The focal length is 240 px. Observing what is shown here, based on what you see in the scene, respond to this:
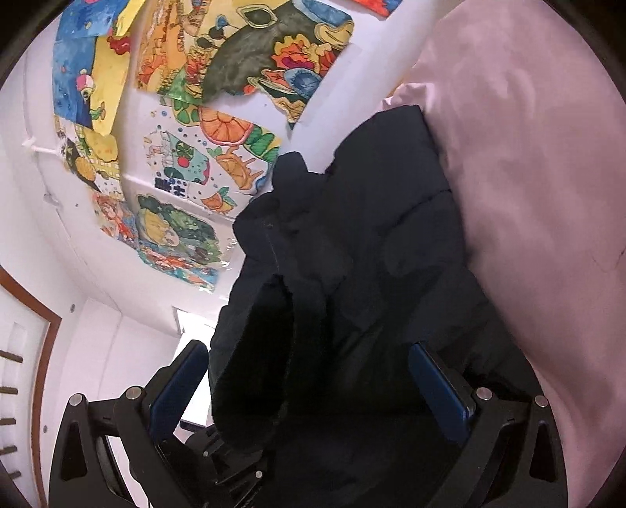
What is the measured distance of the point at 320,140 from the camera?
0.38 metres

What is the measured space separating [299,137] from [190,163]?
25.1 centimetres

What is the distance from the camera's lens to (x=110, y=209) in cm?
59.1

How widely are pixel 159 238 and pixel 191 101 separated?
51.4cm

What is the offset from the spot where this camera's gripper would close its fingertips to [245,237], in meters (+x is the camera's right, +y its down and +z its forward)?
(-0.114, -0.095, 0.282)

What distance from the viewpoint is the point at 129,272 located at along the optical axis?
0.99 meters

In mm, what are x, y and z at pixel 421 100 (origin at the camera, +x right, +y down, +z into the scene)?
(110, -168, 175)

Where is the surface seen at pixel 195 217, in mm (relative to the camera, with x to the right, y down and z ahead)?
(-309, -145, 589)

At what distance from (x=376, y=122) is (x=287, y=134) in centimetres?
24.3

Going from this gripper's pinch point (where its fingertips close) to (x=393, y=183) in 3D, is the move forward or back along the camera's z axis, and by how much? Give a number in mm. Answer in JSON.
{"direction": "forward", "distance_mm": 25}

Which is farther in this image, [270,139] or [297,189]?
[270,139]

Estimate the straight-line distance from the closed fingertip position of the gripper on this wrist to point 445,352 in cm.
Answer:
7.2

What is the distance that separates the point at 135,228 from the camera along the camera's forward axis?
647mm

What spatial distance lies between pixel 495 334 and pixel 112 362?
254.0 cm

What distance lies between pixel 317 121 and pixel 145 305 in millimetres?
1609

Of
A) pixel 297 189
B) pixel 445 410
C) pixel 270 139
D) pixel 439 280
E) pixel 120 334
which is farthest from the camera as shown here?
pixel 120 334

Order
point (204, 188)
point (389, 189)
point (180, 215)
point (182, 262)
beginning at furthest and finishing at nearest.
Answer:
1. point (182, 262)
2. point (180, 215)
3. point (204, 188)
4. point (389, 189)

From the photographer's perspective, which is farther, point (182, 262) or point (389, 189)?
point (182, 262)

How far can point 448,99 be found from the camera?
0.428ft

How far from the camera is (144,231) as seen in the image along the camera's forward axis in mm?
672

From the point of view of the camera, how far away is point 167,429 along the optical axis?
6.2 cm

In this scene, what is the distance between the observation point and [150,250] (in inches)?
29.81

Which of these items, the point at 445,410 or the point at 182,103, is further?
the point at 182,103

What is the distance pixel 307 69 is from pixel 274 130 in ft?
0.43

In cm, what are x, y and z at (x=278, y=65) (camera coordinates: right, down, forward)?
(-4.9, -32.0, 27.1)

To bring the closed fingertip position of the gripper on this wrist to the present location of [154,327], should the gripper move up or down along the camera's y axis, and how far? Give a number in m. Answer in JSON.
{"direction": "down", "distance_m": 0.491}

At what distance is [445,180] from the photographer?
137 millimetres
